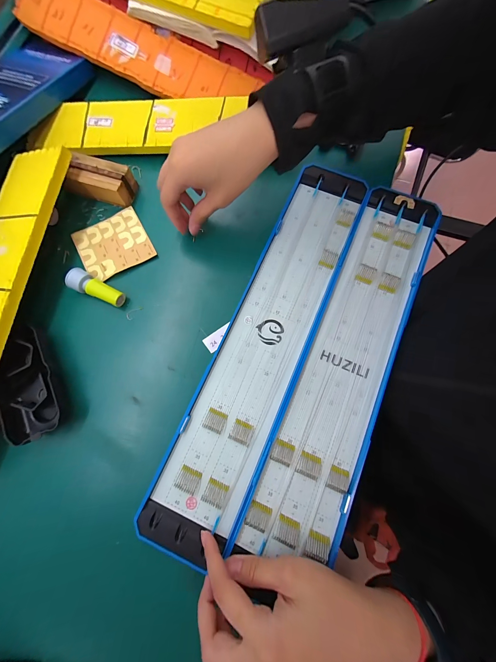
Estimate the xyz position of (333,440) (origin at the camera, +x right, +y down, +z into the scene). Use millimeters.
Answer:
(86, 110, 244)

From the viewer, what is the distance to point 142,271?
11.37 inches

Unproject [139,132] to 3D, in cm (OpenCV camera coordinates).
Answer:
(-14.1, -25.8, 31.5)

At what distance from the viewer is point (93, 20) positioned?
1.085 ft

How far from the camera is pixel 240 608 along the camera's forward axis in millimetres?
173

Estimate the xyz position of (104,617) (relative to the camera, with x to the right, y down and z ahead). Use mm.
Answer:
(-143, 286, 242)

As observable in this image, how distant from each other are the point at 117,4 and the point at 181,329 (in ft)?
1.489

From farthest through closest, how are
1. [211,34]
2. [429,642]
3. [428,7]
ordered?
[211,34] > [428,7] > [429,642]

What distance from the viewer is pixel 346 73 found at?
194 mm

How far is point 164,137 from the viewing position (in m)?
0.313

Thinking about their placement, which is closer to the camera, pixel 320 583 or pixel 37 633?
pixel 320 583

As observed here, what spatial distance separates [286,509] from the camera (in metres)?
0.228

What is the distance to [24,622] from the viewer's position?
0.220m

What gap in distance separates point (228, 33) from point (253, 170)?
0.233 meters

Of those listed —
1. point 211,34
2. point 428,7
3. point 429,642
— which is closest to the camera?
point 429,642

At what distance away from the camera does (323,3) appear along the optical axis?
190mm

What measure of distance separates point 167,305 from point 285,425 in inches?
7.26

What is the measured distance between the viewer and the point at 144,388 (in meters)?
0.257

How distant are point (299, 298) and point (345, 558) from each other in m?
0.395

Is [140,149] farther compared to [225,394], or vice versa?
[140,149]

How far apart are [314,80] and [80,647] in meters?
0.526

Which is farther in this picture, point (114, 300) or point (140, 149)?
point (140, 149)

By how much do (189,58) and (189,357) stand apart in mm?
406
